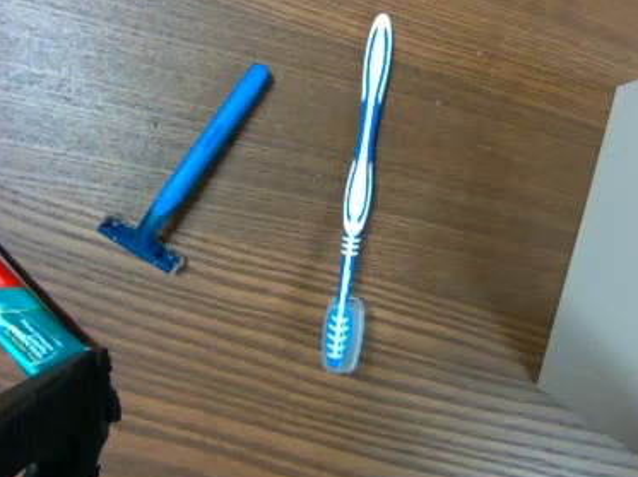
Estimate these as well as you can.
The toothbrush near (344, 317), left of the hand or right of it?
left

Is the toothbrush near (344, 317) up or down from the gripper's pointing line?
down

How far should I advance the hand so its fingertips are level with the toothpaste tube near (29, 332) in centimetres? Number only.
12.5

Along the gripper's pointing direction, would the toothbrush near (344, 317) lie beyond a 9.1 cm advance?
Yes.

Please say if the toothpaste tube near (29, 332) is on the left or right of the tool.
left

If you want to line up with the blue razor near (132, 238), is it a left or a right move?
left

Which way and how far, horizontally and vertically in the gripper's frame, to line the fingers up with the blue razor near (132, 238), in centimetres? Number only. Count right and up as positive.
[-11.8, -6.8]

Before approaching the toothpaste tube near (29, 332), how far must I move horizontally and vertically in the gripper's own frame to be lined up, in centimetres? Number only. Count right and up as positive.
[-16.1, -10.1]

